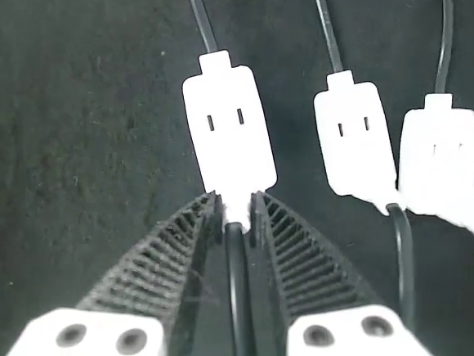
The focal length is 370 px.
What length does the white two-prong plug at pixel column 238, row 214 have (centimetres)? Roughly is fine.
6 centimetres.
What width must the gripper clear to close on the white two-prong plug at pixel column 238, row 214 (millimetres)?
28 millimetres.
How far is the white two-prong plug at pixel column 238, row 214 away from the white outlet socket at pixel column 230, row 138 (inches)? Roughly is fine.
1 inch.
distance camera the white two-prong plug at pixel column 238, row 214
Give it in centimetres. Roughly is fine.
13 centimetres.
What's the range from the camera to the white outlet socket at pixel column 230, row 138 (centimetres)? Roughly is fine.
14 centimetres.
